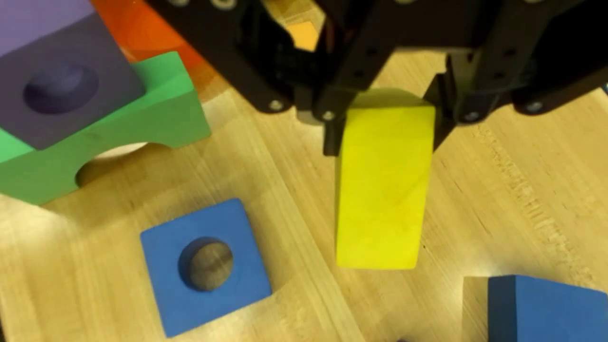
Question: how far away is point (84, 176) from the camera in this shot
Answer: From the lens, point (84, 176) is about 261 mm away.

